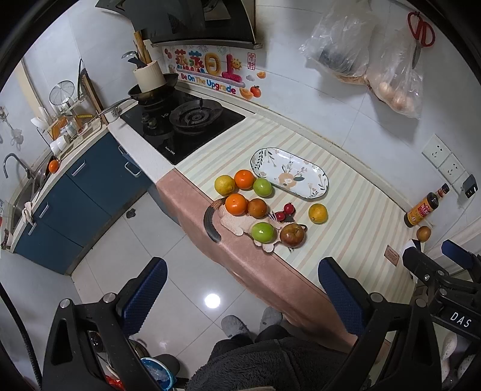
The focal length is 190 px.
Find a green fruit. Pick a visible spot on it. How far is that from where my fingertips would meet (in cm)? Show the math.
Where the fingertips would meet: pixel (241, 252), depth: about 13.1 cm
Green fruit: pixel (263, 231), depth: about 47.3 cm
Forward = object depth - fingertip depth = 47.3 - 13.1 = 34.2 cm
Right of the fingertips: about 5.5 cm
Down from the fingertips: about 3.5 cm
Total distance = sqrt(forward^2 + right^2 + down^2) = sqrt(34.2^2 + 5.5^2 + 3.5^2) = 34.8 cm
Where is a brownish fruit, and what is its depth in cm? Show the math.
Location: (293, 234)
Edge pixels: (289, 246), (295, 223)
Size in the image = sqrt((295 - 289)^2 + (246 - 223)^2) = 24 px
Real size: about 6.3 cm
Distance from the camera = focal length * real size / size in the image = 190 * 6.3 / 24 = 49.9 cm
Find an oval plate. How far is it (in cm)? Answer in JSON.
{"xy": [288, 171], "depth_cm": 61.7}
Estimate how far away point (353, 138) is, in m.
0.562
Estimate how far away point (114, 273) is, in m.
1.146
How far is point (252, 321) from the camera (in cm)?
102.9
